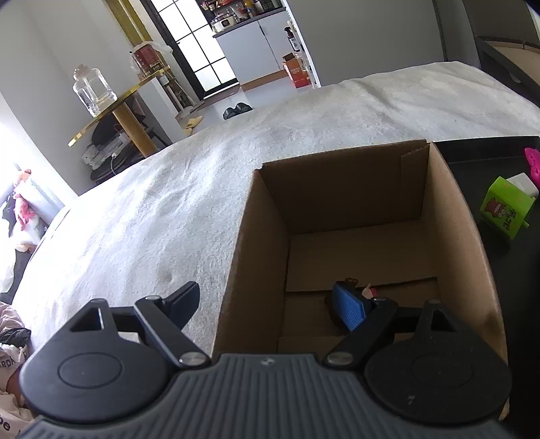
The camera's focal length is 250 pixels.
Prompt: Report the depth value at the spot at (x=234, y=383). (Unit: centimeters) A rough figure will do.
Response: Around 5 centimeters.

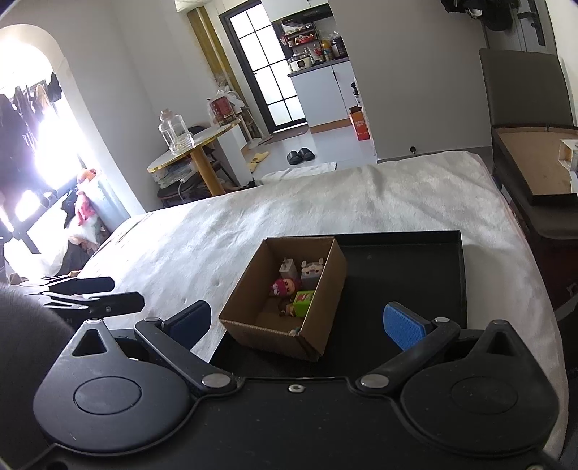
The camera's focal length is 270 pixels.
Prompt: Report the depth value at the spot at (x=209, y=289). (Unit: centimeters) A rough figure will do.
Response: Around 59 centimeters.

